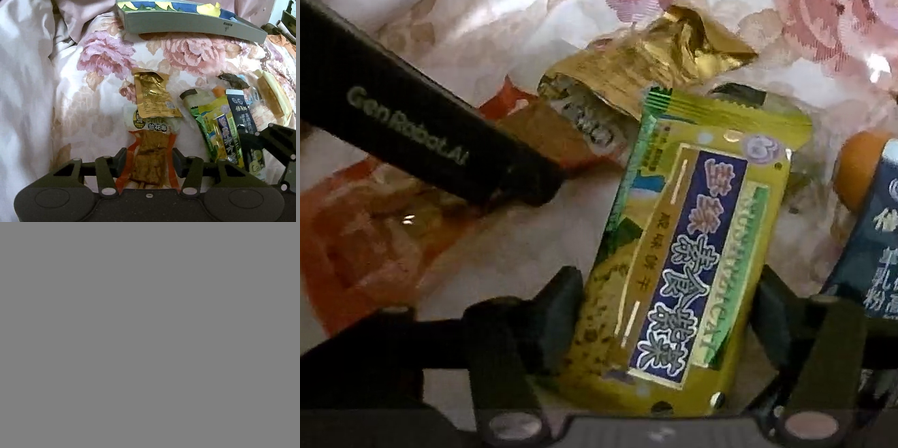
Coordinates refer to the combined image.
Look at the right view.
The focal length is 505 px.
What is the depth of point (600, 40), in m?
0.242
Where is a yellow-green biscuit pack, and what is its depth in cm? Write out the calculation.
Location: (680, 257)
Edge pixels: (606, 235), (758, 280)
Span in pixels = √((758 − 606)² + (280 − 235)²) = 159 px
Physical span ≈ 3.7 cm
Depth = focal length × physical span ÷ span in pixels = 505 × 3.7 ÷ 159 = 11.8 cm
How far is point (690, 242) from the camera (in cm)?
11.5
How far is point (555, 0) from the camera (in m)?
0.256
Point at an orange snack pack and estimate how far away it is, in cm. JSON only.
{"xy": [339, 250], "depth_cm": 14.9}
